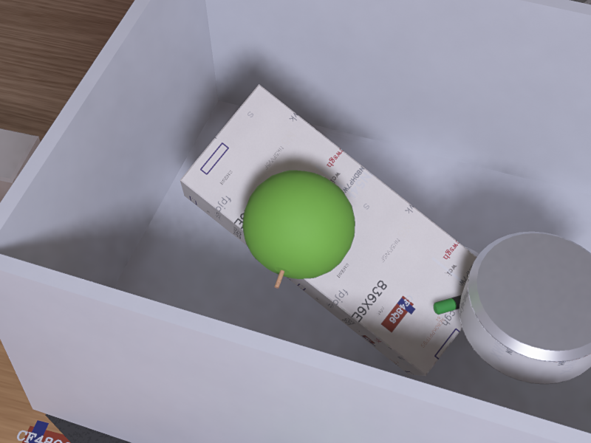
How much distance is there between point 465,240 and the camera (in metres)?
0.811

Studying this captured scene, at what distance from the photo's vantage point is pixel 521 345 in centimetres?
61.4

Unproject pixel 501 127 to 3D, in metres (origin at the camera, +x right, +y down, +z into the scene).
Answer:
(0.146, -0.067, 0.811)

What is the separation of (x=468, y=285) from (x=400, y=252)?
0.057m

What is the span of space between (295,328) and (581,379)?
0.626 ft

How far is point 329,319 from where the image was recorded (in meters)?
0.776

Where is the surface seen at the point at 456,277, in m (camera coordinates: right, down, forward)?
(0.096, 0.034, 0.679)

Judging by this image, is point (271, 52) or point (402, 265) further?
point (271, 52)

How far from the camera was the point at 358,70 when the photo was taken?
818 mm

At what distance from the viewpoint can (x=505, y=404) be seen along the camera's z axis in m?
0.732

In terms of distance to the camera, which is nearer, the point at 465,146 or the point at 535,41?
the point at 535,41

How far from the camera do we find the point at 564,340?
2.023 ft

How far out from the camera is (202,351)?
1.947ft

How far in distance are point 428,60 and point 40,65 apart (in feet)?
4.796

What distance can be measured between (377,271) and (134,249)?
215 millimetres

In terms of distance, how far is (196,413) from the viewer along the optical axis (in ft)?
2.153

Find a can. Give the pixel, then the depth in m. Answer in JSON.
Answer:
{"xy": [530, 307], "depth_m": 0.627}

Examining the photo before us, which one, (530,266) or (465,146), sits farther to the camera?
(465,146)
